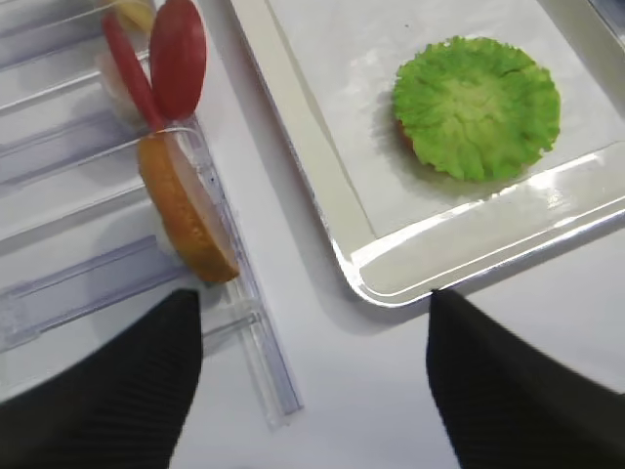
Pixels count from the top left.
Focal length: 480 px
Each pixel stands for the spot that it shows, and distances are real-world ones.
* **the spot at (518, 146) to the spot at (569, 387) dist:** 28.3 cm
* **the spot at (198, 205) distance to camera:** 25.9 cm
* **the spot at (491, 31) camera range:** 38.5 cm
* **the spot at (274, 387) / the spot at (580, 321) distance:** 20.1 cm
